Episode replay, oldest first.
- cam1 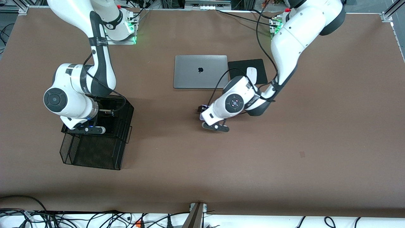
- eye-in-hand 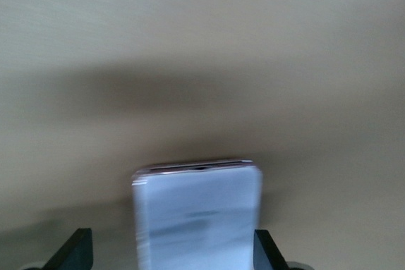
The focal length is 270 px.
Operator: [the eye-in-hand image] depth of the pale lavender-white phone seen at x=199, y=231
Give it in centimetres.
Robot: 16.4 cm.
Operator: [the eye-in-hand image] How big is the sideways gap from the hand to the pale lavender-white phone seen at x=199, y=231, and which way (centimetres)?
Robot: Right: 1.6 cm.
